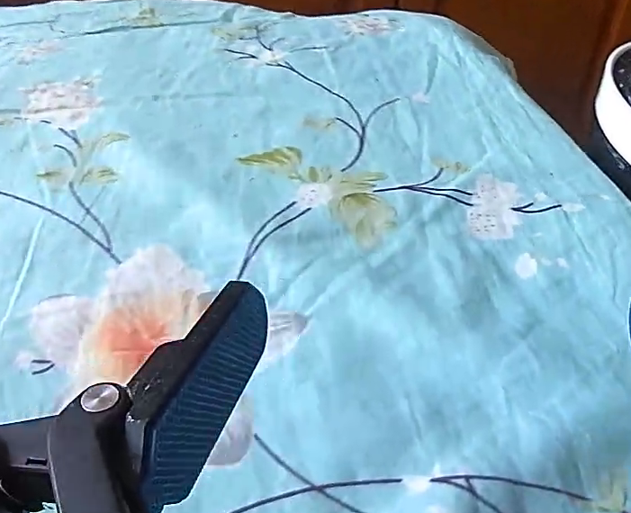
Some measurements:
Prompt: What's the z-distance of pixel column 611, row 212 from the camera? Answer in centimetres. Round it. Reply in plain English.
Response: Looking through the camera, pixel column 611, row 212 is about 25 centimetres away.

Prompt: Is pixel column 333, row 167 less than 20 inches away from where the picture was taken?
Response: yes

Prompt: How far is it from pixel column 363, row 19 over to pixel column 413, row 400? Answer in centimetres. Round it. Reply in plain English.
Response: distance from pixel column 363, row 19 to pixel column 413, row 400 is roughly 32 centimetres

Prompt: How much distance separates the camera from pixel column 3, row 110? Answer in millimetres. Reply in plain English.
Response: Pixel column 3, row 110 has a depth from the camera of 316 millimetres.

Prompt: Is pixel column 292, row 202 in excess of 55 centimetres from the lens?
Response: no

